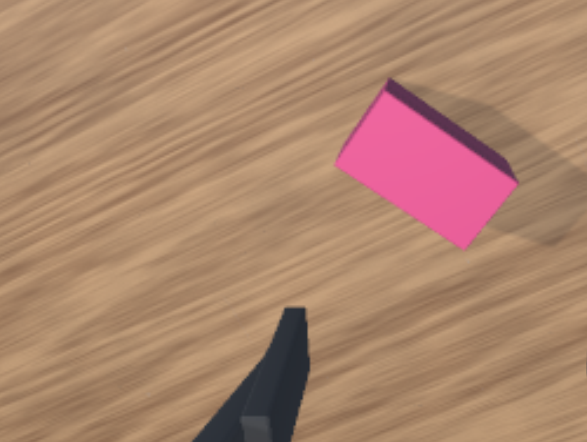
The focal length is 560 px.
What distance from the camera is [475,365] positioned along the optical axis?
33.5cm

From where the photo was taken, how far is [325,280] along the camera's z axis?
33.3 centimetres

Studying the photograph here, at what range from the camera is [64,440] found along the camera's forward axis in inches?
16.40

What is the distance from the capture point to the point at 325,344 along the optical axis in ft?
1.148

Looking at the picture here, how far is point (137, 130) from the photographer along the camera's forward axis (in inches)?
12.61
